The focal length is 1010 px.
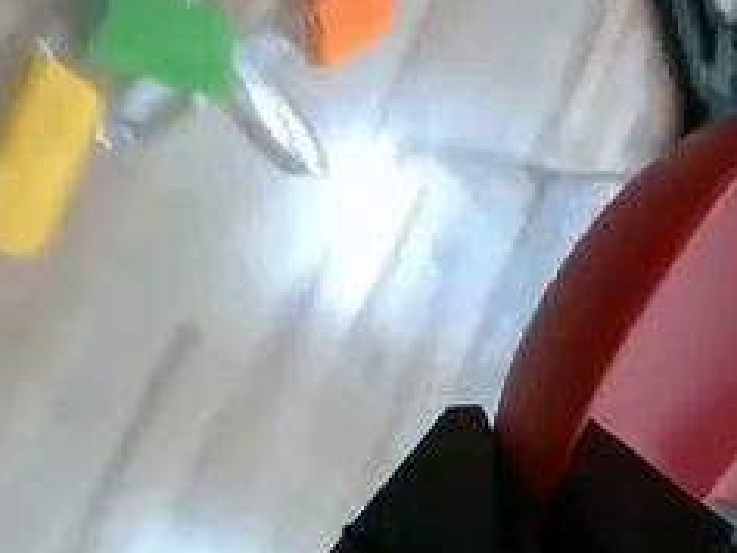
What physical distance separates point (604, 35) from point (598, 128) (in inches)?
2.46

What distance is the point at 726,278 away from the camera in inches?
5.49

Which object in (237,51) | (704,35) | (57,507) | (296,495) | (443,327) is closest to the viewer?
(57,507)

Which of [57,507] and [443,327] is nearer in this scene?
[57,507]

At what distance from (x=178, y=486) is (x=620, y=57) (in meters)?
0.46

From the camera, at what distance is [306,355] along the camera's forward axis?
454 millimetres

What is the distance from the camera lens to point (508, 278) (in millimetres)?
612

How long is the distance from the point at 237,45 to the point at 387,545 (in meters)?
0.34

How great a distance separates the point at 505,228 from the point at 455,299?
6.4 cm

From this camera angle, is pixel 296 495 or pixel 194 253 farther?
pixel 296 495

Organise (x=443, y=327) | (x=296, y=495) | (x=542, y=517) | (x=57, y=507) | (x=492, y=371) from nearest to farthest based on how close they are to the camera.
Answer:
(x=542, y=517) < (x=57, y=507) < (x=296, y=495) < (x=443, y=327) < (x=492, y=371)

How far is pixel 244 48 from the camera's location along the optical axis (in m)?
0.39

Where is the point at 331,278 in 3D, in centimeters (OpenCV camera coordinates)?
(-1.6, 0.1, 46.1)

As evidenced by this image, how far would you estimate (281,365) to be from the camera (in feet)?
1.45

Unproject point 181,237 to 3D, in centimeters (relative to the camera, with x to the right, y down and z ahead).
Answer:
(-6.8, -1.4, 37.9)

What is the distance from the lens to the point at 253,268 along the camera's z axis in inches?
16.31

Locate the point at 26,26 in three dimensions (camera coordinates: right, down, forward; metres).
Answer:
(-0.102, -0.075, 0.313)

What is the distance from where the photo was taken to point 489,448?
0.305 ft

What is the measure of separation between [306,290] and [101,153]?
13.0cm

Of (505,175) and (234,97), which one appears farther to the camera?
(505,175)

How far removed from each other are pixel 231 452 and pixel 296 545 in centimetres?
7.6

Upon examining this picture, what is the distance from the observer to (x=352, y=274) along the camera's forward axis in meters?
0.47

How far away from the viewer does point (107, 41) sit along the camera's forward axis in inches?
13.12
